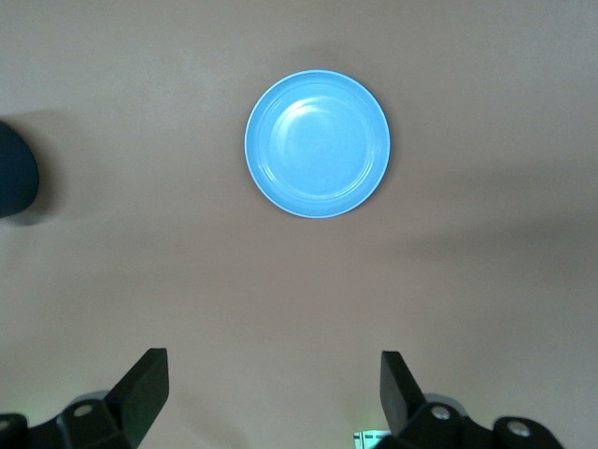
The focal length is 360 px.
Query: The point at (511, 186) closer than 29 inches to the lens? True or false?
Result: true
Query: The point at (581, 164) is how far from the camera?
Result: 18.7 inches
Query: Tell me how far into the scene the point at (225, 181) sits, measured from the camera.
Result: 21.6 inches
